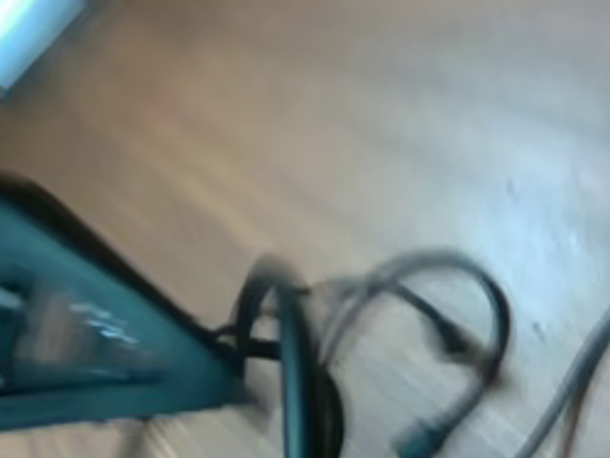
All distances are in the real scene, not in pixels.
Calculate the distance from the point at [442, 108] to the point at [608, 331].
17.5 centimeters

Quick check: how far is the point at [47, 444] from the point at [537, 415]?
39.5 centimeters

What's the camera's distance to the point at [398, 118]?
48.9 centimeters

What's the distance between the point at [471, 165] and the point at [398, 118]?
6.9 centimeters

